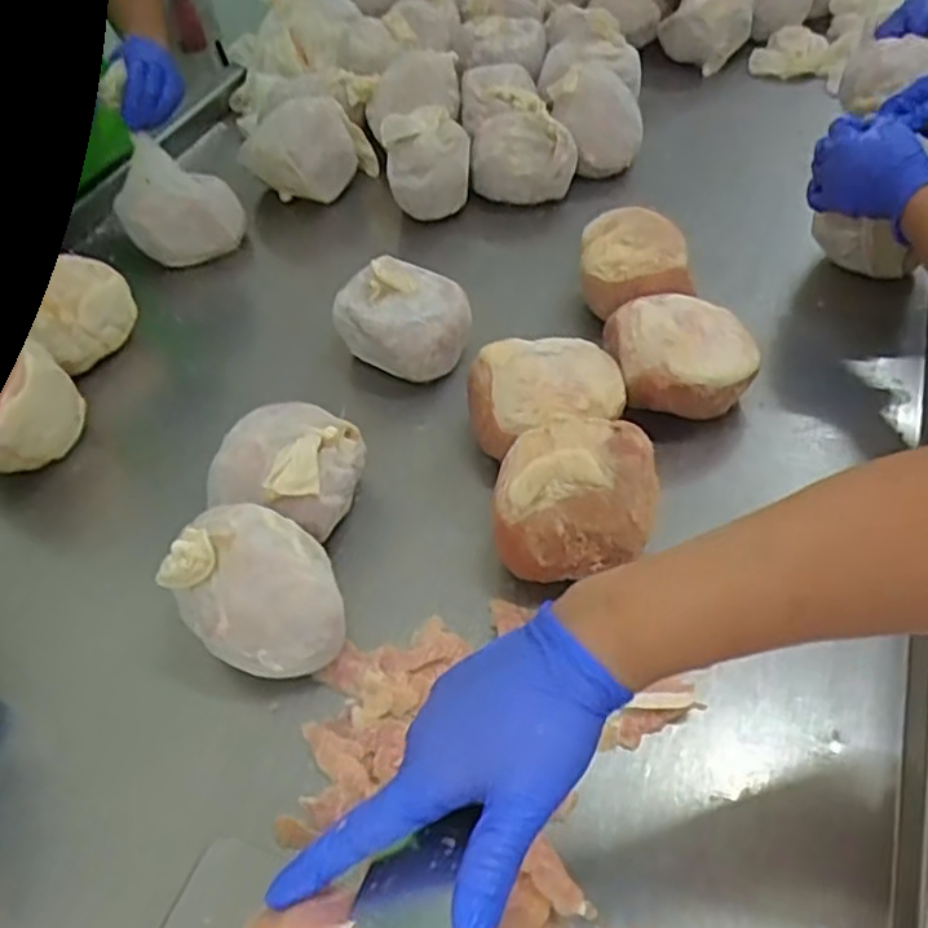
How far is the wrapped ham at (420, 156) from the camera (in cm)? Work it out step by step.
Edges: (425, 106), (425, 221)
Physical span: about 14.9 cm
Apparent span = 221 - 106 = 115 px
Focal length: about 800 px
Depth = focal length * physical span / apparent span = 800 * 14.9 / 115 = 103.7 cm
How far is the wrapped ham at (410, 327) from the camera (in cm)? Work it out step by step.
Edges: (334, 298), (465, 347)
Physical span: about 14.5 cm
Apparent span = sqrt((465 - 334)^2 + (347 - 298)^2) = 140 px
Depth = focal length * physical span / apparent span = 800 * 14.5 / 140 = 82.9 cm
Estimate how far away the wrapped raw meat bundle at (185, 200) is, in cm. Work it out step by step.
Edges: (126, 176), (241, 244)
Physical span: about 16.4 cm
Apparent span = sqrt((241 - 126)^2 + (244 - 176)^2) = 134 px
Depth = focal length * physical span / apparent span = 800 * 16.4 / 134 = 97.9 cm
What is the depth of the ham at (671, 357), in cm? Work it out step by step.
Edges: (605, 349), (759, 349)
Physical span: about 14.3 cm
Apparent span = 759 - 605 = 154 px
Depth = focal length * physical span / apparent span = 800 * 14.3 / 154 = 74.3 cm
